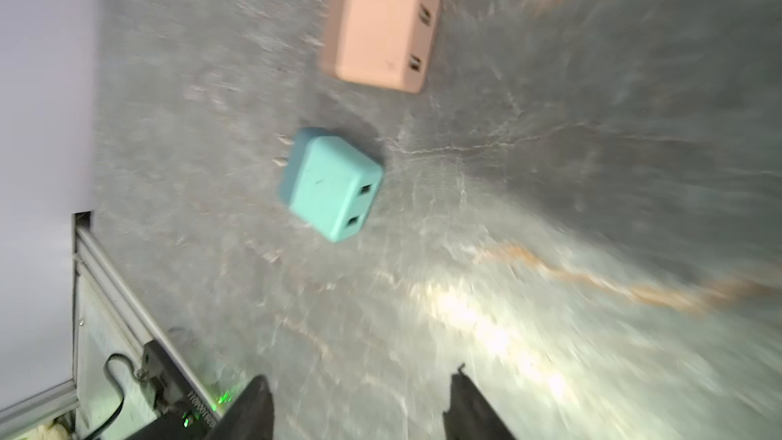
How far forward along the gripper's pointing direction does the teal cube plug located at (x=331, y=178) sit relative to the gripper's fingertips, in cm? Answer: approx. 9.1 centimetres
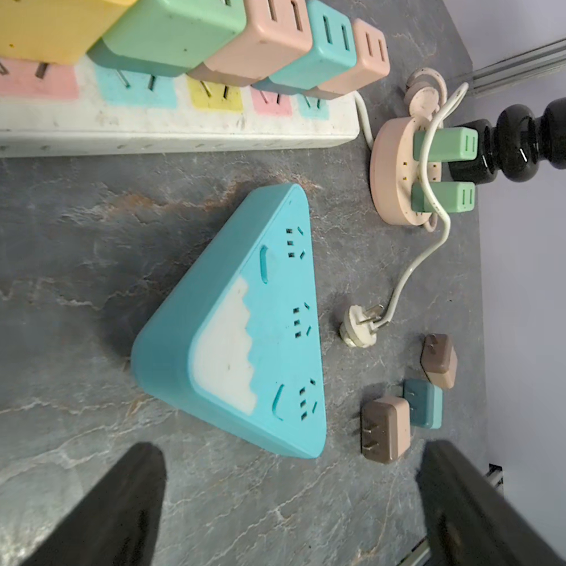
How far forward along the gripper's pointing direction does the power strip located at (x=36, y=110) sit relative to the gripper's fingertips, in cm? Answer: approx. 6.8 centimetres
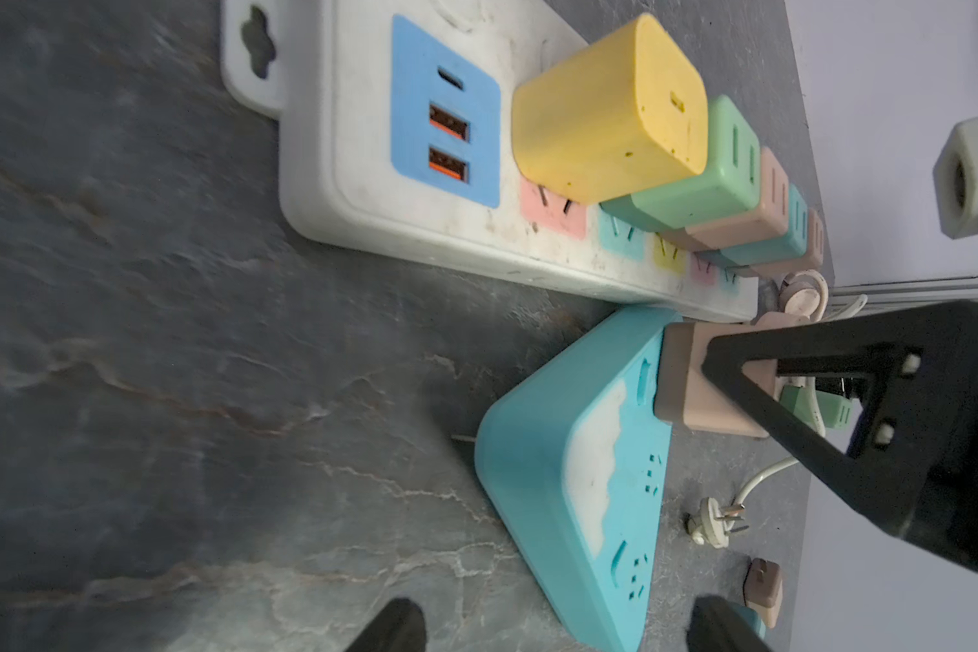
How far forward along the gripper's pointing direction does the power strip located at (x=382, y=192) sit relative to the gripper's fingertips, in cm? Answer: approx. 4.2 centimetres
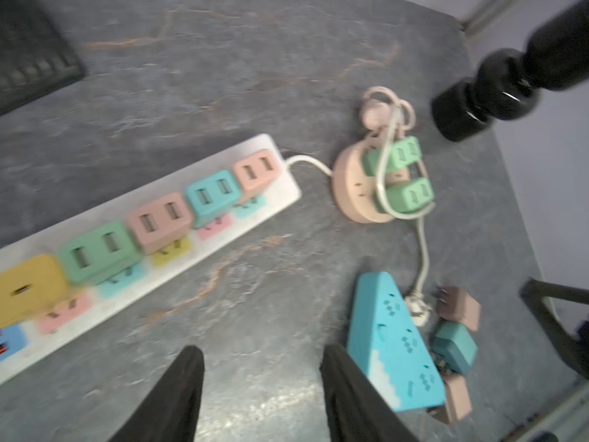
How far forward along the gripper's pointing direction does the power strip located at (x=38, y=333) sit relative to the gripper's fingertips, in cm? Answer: approx. 5.8 centimetres
